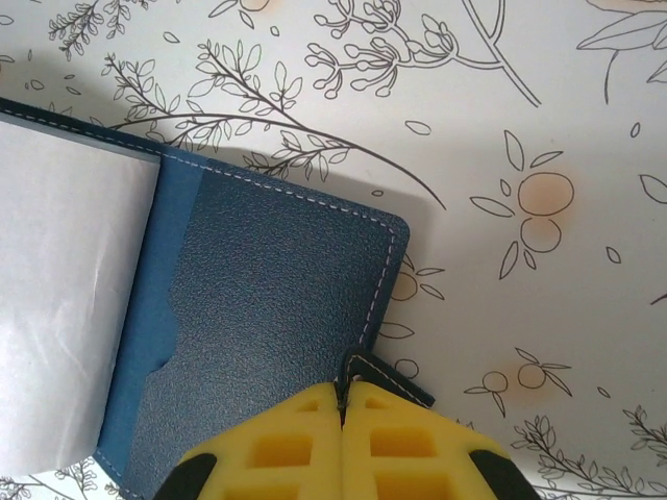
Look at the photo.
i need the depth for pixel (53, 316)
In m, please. Its depth is about 0.107 metres.
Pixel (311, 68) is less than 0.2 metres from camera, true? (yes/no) yes
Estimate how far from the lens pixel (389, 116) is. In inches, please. That's 4.2 inches.
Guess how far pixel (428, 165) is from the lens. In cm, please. 10.5 centimetres.
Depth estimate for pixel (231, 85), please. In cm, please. 11.5 centimetres from the camera.
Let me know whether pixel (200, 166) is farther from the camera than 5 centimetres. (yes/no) yes
